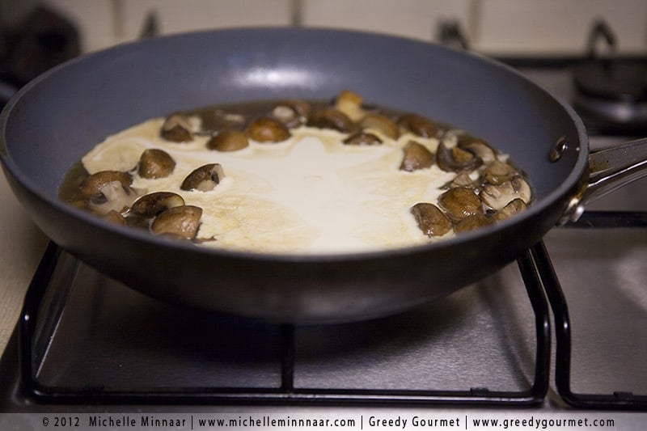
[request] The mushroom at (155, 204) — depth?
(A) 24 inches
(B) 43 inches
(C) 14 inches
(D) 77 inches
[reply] (A)
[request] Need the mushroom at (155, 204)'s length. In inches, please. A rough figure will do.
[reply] 1 inch.
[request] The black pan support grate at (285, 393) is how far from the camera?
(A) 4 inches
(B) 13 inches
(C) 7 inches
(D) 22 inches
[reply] (D)
